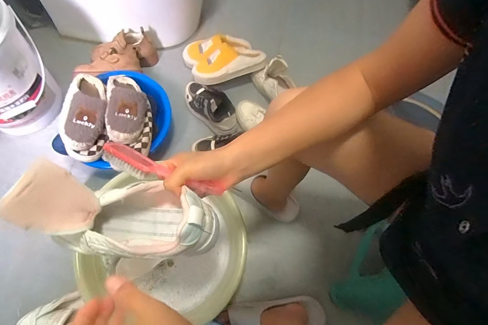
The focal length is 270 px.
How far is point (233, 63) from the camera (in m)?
0.881
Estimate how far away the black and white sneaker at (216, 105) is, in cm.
90.1
